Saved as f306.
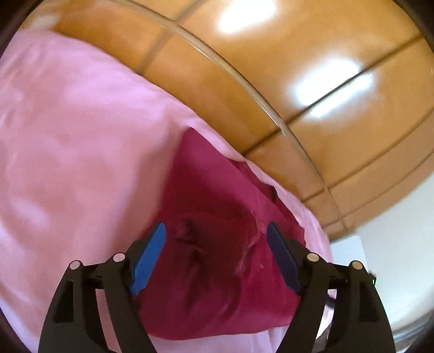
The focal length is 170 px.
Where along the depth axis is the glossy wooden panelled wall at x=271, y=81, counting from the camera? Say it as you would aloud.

thirteen inches

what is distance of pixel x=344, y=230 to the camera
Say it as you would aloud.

thirty-three inches

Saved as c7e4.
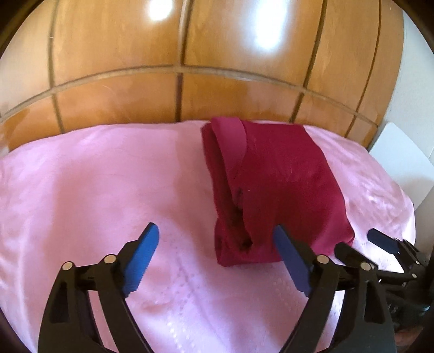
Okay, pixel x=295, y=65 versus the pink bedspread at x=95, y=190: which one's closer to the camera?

the pink bedspread at x=95, y=190

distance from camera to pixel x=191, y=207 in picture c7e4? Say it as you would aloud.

nine inches

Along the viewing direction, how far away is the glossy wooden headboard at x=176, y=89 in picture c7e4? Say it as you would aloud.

fourteen inches

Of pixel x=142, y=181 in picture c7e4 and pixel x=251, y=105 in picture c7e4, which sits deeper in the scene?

pixel x=251, y=105 in picture c7e4

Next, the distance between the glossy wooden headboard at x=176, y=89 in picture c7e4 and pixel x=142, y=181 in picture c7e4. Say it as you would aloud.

ten inches

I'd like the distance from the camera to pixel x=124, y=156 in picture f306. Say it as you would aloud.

seven inches

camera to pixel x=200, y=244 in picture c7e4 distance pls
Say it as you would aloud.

eight inches

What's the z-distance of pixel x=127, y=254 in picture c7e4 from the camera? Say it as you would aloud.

three inches

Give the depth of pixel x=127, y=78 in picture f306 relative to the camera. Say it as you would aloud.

ten inches

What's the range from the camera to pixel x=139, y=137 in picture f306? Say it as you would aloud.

eight inches

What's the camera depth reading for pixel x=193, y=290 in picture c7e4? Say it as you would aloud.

six inches

